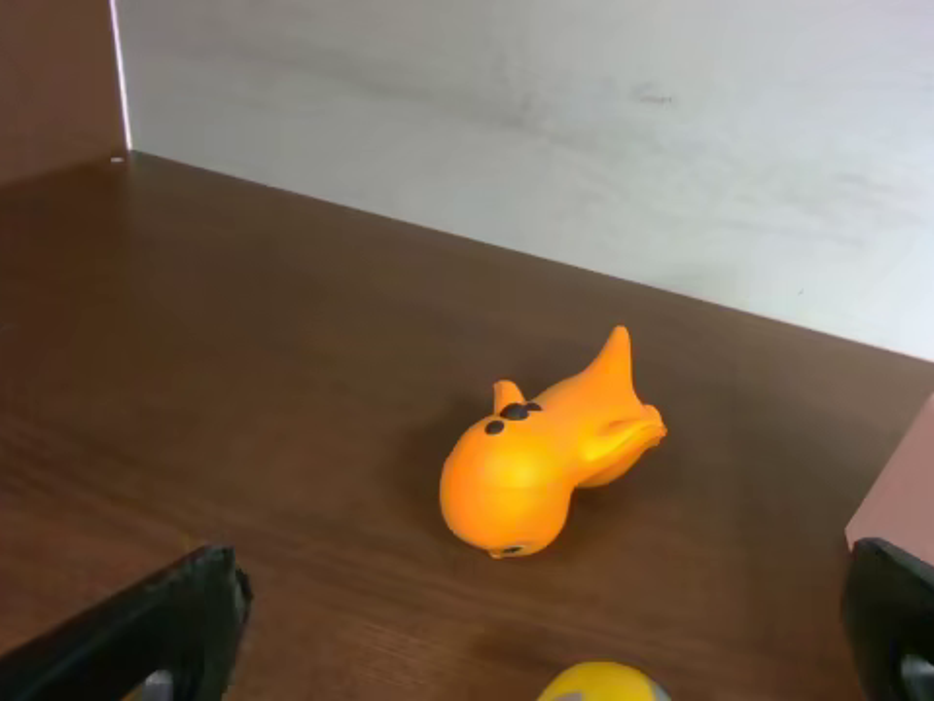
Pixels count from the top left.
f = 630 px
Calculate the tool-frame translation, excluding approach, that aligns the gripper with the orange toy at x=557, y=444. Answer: right: 0.4 centimeters / down: 9.8 centimeters
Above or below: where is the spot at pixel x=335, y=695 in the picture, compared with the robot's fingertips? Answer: below
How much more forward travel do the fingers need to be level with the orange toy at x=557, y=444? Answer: 17.7 centimeters
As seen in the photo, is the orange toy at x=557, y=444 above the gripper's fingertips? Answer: yes
